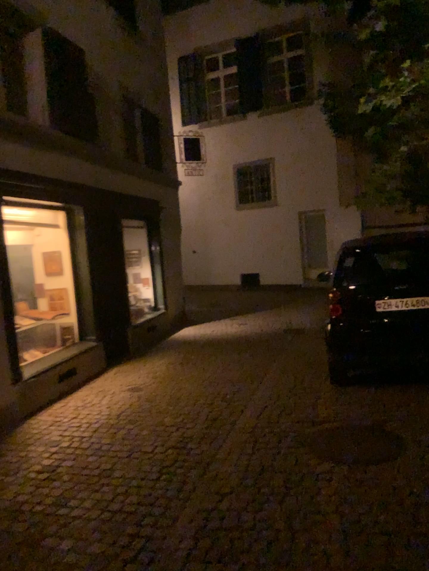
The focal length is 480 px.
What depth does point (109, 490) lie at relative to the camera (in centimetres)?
321

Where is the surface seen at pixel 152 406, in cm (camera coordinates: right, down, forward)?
(-61, 126, 477)

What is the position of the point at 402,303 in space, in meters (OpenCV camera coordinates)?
(1.84, 0.24, 4.67)

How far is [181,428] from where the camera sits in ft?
13.8

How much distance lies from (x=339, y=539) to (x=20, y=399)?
3.36m

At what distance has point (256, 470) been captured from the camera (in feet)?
11.0

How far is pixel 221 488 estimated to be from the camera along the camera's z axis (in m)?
3.15

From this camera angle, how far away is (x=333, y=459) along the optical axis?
133 inches

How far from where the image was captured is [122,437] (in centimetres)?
407

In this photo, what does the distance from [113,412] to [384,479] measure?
260cm

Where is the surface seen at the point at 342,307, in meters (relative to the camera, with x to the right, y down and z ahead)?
(1.31, 0.29, 4.90)

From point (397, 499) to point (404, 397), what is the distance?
170 centimetres

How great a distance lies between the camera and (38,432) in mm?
4254

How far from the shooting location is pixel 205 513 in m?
2.89

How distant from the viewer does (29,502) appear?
123 inches
